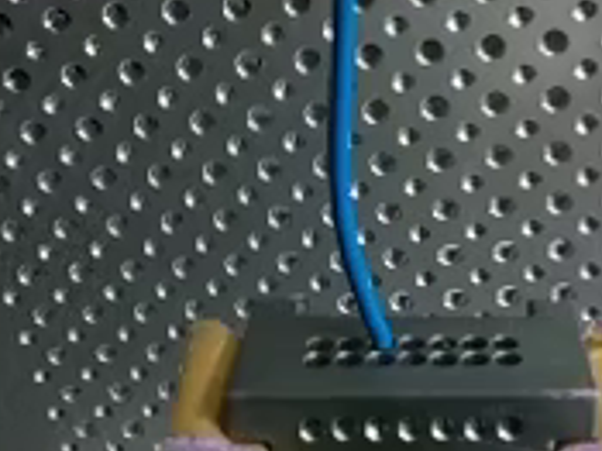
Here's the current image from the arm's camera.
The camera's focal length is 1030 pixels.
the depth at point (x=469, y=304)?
384 mm
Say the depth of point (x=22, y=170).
378 mm
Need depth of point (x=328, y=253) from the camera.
380 mm
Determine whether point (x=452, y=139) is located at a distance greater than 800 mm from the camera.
no
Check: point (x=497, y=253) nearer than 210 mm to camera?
no
